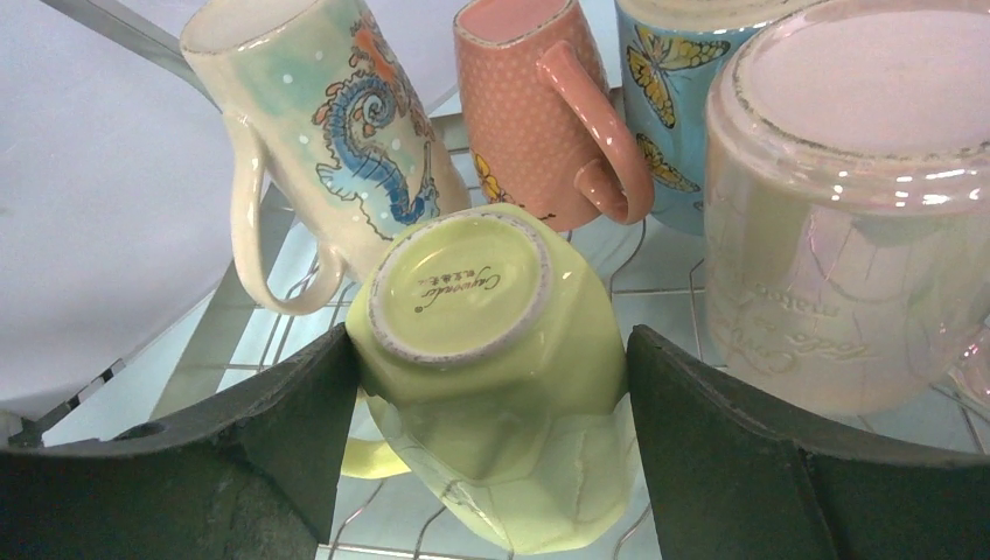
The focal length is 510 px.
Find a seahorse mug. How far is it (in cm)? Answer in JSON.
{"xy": [327, 117], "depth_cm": 20.7}
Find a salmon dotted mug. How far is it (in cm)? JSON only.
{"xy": [525, 105], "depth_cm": 21.6}
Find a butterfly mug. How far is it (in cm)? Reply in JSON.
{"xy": [666, 105], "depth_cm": 19.4}
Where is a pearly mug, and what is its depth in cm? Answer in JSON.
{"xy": [841, 210], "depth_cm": 11.4}
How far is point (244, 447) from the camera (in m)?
0.080
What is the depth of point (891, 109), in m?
0.114
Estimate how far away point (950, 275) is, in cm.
12.1
